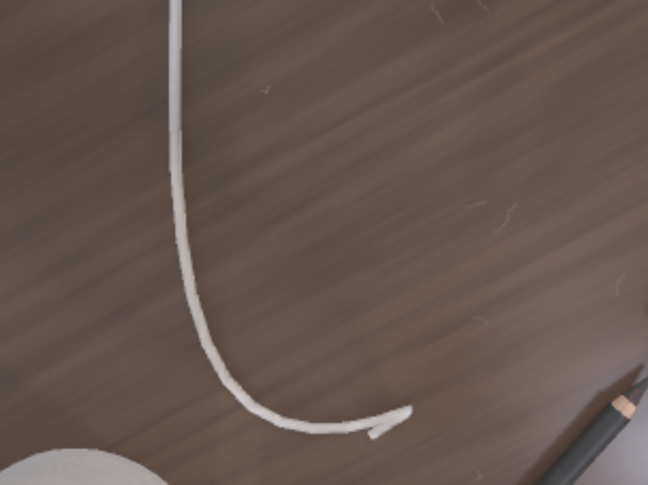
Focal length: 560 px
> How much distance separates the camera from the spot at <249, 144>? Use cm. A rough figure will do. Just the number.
20
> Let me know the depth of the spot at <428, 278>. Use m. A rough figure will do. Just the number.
0.19
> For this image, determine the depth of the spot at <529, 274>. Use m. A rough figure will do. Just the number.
0.18
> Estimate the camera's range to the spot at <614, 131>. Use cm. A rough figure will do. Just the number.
17
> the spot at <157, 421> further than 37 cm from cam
no
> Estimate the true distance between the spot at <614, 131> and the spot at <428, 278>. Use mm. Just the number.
79
